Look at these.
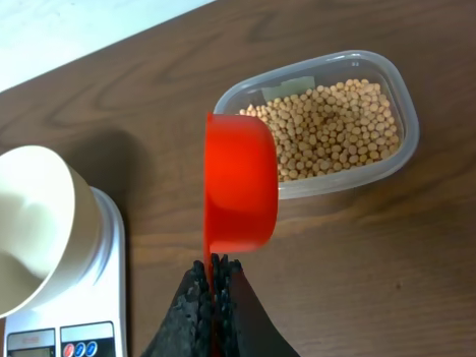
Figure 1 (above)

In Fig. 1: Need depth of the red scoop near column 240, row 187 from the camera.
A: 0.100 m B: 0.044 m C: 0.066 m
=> A: 0.100 m
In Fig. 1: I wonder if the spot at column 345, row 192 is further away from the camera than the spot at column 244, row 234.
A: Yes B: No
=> A: Yes
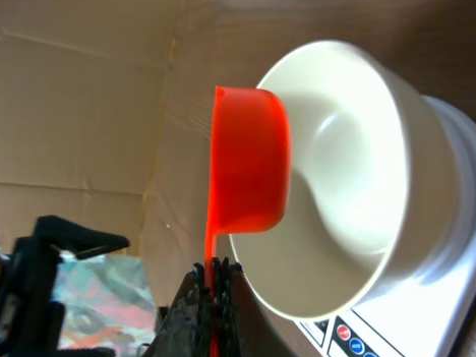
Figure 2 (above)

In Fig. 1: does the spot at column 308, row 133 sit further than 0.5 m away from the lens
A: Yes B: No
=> B: No
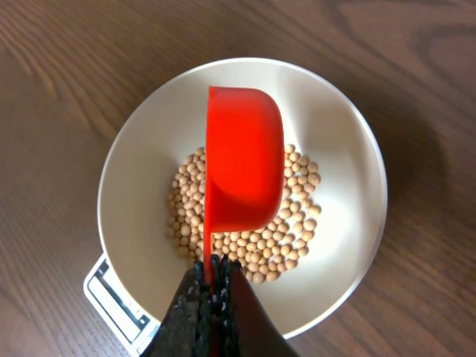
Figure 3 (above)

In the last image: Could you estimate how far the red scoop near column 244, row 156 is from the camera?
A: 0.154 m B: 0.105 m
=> B: 0.105 m
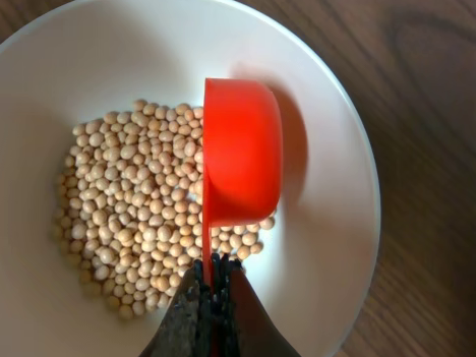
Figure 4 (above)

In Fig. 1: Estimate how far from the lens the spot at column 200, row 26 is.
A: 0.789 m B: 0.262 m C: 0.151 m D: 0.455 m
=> D: 0.455 m
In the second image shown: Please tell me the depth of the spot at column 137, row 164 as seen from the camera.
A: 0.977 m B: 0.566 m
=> A: 0.977 m
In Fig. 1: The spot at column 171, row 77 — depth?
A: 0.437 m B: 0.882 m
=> A: 0.437 m
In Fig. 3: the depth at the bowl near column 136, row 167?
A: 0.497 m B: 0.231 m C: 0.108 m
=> B: 0.231 m
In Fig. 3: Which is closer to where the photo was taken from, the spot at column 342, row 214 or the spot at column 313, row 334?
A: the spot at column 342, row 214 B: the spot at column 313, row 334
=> A: the spot at column 342, row 214
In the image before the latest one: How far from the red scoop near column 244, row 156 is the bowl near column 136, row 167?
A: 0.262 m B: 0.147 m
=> B: 0.147 m
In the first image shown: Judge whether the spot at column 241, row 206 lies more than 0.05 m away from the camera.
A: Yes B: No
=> A: Yes
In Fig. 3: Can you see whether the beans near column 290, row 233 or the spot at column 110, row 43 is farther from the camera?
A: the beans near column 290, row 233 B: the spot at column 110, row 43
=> B: the spot at column 110, row 43
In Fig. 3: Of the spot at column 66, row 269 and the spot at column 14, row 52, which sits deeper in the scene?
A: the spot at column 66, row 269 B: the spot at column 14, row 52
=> B: the spot at column 14, row 52
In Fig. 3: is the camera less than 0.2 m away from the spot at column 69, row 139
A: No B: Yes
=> A: No
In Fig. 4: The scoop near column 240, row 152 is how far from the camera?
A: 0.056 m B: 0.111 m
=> B: 0.111 m
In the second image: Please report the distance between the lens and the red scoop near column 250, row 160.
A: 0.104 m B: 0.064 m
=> A: 0.104 m
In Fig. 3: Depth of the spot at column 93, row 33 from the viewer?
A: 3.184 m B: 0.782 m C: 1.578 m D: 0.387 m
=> D: 0.387 m
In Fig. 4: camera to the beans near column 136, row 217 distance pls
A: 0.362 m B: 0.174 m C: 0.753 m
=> B: 0.174 m
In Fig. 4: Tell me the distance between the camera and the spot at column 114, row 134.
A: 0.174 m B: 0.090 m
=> A: 0.174 m
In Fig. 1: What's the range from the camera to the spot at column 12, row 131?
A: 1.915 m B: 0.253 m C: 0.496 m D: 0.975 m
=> C: 0.496 m
